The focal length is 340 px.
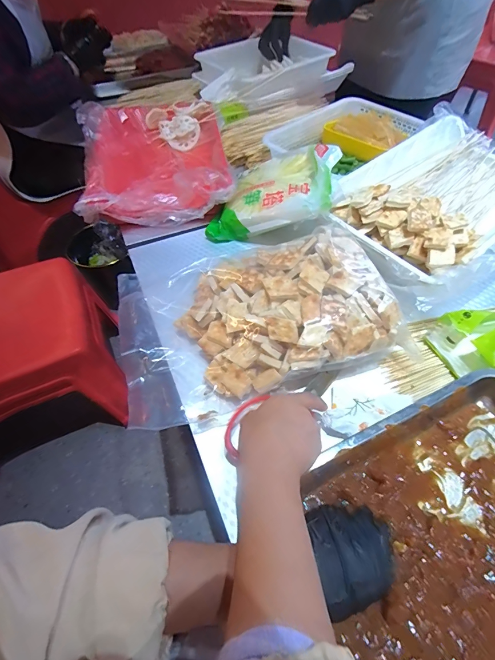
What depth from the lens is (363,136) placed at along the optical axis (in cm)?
74.0

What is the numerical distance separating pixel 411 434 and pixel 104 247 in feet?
3.72

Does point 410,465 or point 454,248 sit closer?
point 410,465

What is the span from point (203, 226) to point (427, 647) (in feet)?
2.06

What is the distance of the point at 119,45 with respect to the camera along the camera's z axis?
1.20 meters

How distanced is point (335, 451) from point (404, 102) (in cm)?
120.2

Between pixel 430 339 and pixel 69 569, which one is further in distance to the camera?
pixel 430 339

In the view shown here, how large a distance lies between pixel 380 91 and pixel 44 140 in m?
1.05

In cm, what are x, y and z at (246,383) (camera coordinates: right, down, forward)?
(-0.1, 6.6, 42.3)

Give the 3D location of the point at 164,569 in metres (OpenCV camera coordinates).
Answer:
(-0.057, 0.165, 0.236)

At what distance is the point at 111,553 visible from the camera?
24.0cm

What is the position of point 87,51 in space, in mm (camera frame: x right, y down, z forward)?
(-415, -724, 889)

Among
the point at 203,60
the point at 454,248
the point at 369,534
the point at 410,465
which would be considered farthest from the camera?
the point at 203,60

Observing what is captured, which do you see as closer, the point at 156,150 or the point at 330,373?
the point at 330,373

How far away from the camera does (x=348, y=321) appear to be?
41.2 cm

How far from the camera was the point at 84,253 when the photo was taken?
120.3cm

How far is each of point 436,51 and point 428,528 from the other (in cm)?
122.2

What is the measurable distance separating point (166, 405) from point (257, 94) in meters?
0.81

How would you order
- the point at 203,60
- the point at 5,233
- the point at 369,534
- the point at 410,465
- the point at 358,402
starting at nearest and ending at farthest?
the point at 369,534 → the point at 410,465 → the point at 358,402 → the point at 203,60 → the point at 5,233

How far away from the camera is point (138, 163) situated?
30.32 inches

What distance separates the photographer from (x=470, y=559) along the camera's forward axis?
0.33m

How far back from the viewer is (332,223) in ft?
1.70

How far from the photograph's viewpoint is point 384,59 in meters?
1.03
